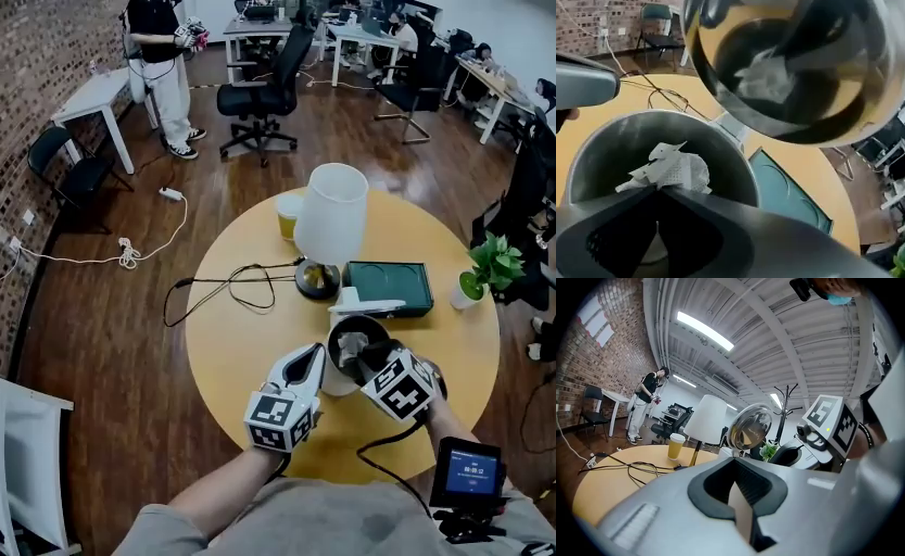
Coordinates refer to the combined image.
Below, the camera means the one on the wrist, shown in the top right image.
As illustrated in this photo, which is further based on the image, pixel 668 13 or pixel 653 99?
pixel 668 13

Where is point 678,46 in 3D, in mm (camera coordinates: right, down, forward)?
(-559, -1110, 1702)

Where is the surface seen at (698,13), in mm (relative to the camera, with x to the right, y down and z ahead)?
(-14, -75, 81)

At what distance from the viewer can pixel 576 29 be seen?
0.936m

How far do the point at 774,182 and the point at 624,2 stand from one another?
2207 mm

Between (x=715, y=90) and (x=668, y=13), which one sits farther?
(x=668, y=13)

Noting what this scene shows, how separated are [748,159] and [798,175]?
26.2cm

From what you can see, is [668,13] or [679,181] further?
[668,13]

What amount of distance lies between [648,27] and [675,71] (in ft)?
2.568

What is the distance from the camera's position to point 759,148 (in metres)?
0.409

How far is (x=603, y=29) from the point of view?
1.198 meters

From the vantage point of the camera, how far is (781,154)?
1.881 ft

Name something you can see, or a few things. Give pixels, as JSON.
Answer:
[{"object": "open teapot", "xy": [594, 153]}, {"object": "tea bag", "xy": [669, 166]}]

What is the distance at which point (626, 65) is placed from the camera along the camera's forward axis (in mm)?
1590

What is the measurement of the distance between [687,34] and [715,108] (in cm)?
47.2

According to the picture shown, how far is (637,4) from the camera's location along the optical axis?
1.346 meters

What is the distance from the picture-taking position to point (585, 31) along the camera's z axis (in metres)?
1.039

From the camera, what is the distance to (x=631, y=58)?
1706mm
